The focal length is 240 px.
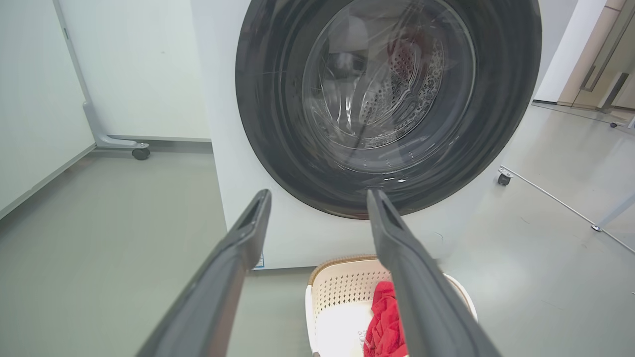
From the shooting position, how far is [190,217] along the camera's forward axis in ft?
2.520

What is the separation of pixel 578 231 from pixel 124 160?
1.946 m

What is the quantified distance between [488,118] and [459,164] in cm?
9.5

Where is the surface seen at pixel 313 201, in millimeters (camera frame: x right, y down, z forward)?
(-10, 22, 461)

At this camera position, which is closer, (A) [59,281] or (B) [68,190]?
(A) [59,281]

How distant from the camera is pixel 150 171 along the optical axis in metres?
0.962

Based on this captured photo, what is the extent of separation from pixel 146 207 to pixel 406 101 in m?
0.839

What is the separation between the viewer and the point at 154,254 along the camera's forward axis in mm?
634

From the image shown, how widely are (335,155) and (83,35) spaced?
1.076m

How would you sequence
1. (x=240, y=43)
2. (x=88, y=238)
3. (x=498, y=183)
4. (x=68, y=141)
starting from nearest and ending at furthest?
(x=240, y=43), (x=88, y=238), (x=68, y=141), (x=498, y=183)

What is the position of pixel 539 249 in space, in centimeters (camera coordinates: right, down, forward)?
(79.2, 21.3, 83.1)

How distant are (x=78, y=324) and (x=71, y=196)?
1.777ft

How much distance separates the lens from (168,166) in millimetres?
1010

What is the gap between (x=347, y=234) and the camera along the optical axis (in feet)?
1.853

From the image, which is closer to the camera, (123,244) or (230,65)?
(230,65)

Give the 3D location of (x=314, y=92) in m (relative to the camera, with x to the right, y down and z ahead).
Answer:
(-0.007, -0.159, 0.393)

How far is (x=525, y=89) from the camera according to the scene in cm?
39.3

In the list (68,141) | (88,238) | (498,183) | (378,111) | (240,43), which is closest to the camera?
(240,43)

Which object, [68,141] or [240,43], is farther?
[68,141]

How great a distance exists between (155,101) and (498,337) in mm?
1393

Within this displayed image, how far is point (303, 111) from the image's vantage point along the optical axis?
39.9cm

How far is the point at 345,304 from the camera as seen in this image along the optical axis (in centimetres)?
56.1

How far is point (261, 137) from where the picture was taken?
1.284ft
